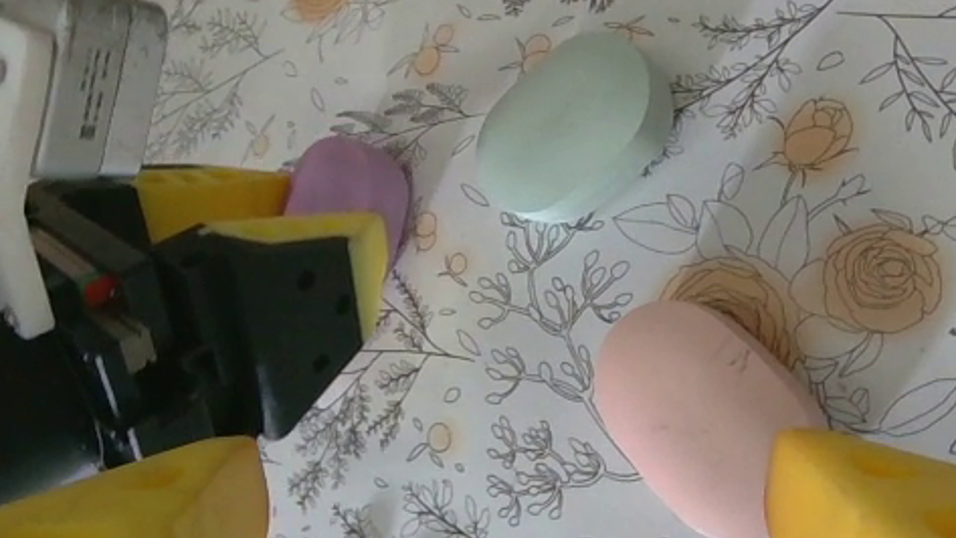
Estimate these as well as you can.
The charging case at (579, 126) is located 0.131m from the end effector's fingertips.
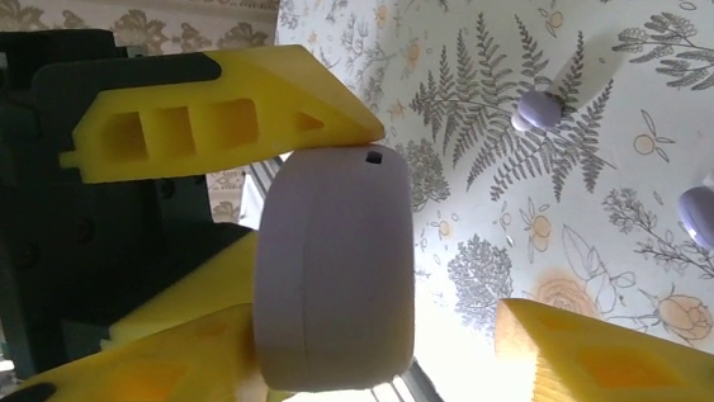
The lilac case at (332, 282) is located 0.020m from the end effector's fingertips.
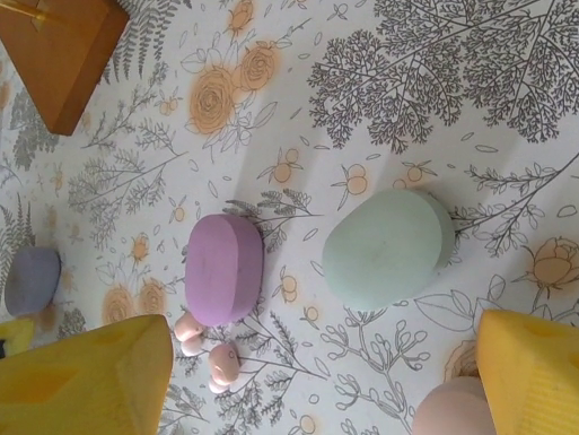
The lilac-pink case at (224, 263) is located 0.145m from the end effector's fingertips.
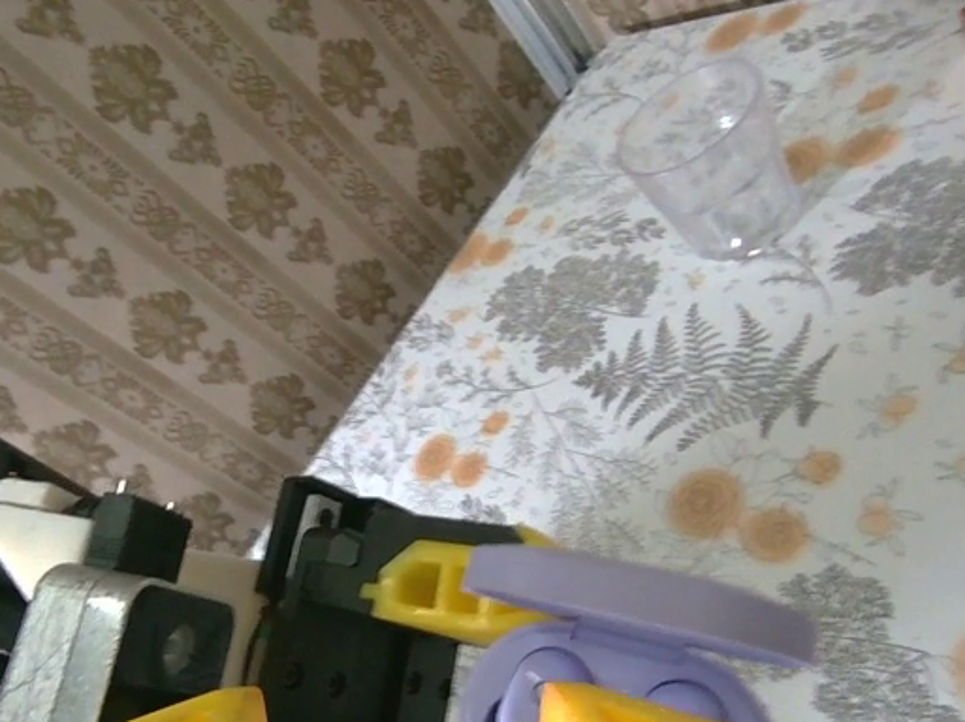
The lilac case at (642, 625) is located 0.042m from the end effector's fingertips.
